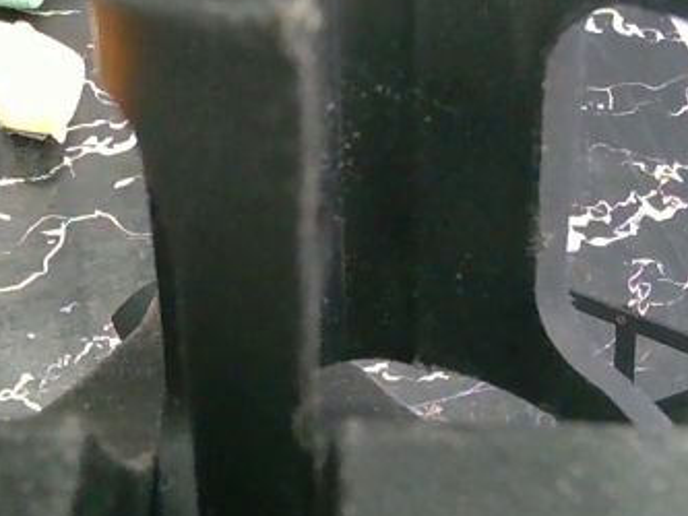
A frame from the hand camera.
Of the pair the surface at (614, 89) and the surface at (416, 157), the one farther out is the surface at (614, 89).
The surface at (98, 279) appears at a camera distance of 35.4 centimetres.
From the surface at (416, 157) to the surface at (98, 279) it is 28.7 centimetres.
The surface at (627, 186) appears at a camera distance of 50.3 centimetres.
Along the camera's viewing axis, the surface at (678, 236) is 50.1 centimetres out.
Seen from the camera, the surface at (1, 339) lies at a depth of 32.8 centimetres.
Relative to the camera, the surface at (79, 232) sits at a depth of 35.9 centimetres.
